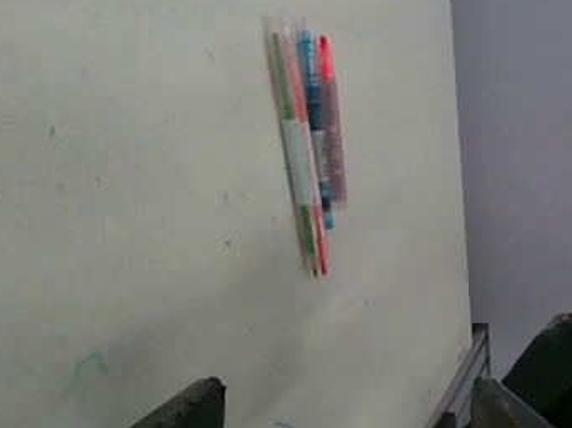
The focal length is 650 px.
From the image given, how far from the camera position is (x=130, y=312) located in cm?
25.9

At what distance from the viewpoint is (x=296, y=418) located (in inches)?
14.58

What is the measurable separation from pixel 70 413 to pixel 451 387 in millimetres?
512

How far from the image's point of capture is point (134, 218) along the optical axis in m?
0.26

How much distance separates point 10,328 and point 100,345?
3.9cm

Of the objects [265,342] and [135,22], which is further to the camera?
[265,342]

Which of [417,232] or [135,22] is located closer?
[135,22]

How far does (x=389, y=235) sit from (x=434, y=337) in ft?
0.52

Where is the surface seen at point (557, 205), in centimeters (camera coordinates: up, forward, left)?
(1.1, 72.4, -31.6)

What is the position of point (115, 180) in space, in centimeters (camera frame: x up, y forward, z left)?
(1.2, 25.6, 6.2)

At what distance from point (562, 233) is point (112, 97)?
2.010 feet

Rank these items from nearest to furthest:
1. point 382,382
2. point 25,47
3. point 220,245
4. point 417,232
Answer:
point 25,47 → point 220,245 → point 382,382 → point 417,232

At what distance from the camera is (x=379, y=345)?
487 mm

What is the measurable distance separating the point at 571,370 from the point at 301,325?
0.20 m

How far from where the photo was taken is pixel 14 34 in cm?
22.2

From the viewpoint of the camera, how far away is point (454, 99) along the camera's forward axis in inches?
27.42

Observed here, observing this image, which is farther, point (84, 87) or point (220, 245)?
point (220, 245)

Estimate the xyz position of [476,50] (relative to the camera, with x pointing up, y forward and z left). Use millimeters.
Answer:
(185, 732, -216)

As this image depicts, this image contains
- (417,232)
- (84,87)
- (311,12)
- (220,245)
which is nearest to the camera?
(84,87)

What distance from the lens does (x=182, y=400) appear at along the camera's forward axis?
0.13 meters

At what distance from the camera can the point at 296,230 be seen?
37.8cm

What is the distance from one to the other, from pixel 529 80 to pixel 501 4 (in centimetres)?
8.9

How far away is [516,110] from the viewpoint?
72.5cm
